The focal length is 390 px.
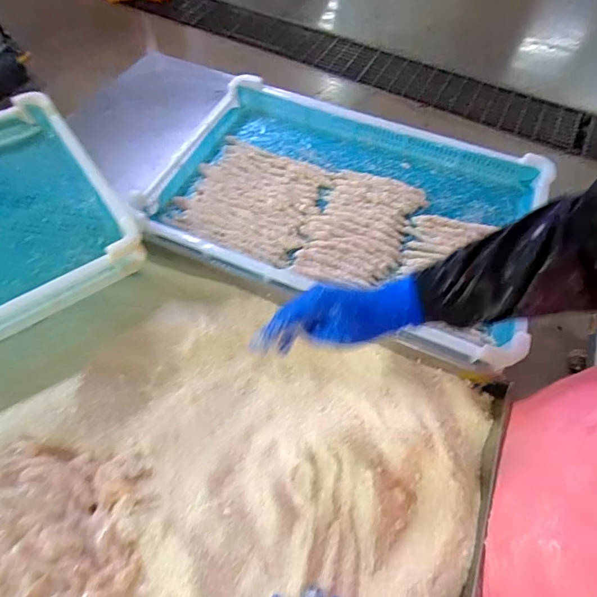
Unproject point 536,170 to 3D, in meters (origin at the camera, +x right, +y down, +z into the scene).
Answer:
(0.398, -0.215, 0.646)

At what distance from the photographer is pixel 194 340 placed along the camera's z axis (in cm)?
55.4

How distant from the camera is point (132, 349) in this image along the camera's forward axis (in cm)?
54.5

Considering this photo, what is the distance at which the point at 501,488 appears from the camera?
0.39m

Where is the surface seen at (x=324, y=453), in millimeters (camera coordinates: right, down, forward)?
(32, 195, 483)

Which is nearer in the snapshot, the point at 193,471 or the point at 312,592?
the point at 312,592

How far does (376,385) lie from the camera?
52.5 centimetres

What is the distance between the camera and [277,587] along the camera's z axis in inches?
16.18

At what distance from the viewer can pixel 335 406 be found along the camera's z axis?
0.52 metres

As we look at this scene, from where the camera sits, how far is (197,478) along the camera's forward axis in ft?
1.54

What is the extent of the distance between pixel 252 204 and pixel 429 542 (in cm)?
51.9

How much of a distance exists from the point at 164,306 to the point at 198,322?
0.07 m

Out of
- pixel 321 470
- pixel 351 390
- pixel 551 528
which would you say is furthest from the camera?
pixel 351 390

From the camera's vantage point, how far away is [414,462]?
470mm

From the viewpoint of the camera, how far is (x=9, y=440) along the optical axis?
0.45 meters

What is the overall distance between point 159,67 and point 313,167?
63.8 centimetres

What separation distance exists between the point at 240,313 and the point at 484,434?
366mm

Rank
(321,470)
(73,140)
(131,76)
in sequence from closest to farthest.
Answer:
(321,470), (73,140), (131,76)

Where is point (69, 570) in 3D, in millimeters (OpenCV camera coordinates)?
(-237, 281, 398)

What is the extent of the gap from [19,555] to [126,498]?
0.11 m

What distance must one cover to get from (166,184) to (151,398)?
1.128ft

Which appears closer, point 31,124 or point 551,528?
point 551,528

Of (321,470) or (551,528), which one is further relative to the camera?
(321,470)
